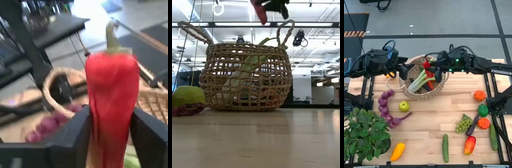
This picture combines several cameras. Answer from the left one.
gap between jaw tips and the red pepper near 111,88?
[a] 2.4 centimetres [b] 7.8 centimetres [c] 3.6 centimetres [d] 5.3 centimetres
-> [c] 3.6 centimetres
